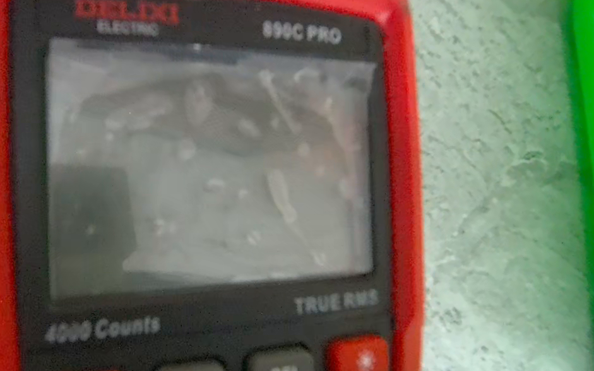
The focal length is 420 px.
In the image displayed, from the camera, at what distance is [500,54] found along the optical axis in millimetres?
160

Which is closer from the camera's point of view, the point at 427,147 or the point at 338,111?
the point at 338,111

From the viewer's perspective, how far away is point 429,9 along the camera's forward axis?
0.152 metres

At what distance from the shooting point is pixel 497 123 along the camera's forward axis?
0.519 ft

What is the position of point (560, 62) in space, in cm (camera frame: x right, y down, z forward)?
(8.8, -3.9, 16.9)

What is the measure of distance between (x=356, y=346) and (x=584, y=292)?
5.12 inches

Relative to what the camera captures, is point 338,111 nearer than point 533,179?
Yes

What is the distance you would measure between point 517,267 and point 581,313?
29 mm

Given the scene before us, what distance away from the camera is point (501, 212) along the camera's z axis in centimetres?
15.7

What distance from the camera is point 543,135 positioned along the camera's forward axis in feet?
0.539

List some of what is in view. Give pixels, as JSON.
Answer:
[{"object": "red multimeter", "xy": [193, 170]}]

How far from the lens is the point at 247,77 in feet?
0.222

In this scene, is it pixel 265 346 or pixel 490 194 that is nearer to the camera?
pixel 265 346

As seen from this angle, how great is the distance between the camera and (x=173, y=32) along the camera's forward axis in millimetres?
63

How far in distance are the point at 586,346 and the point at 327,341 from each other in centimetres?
13.6

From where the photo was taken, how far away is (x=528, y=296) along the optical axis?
15.9cm

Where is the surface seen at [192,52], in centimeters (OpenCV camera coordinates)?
(-1.6, -1.9, 6.4)

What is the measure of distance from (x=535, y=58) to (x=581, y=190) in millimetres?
45
